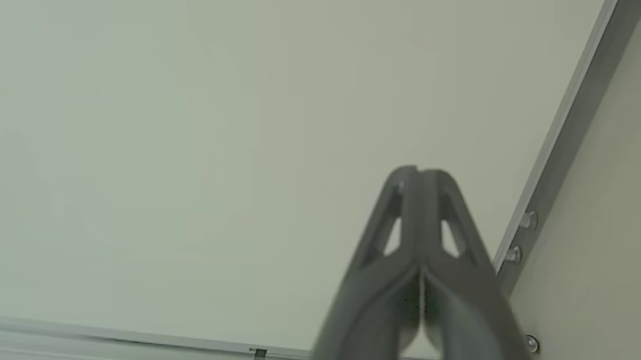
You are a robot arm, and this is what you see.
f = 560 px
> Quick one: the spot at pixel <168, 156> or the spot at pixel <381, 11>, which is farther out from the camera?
the spot at pixel <168, 156>
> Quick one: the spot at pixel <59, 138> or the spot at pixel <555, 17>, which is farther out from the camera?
the spot at pixel <59, 138>
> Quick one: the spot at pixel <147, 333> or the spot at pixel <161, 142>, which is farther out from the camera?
the spot at pixel <147, 333>
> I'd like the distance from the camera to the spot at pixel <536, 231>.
104.3 cm
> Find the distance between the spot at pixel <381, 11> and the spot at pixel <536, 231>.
53.5 cm
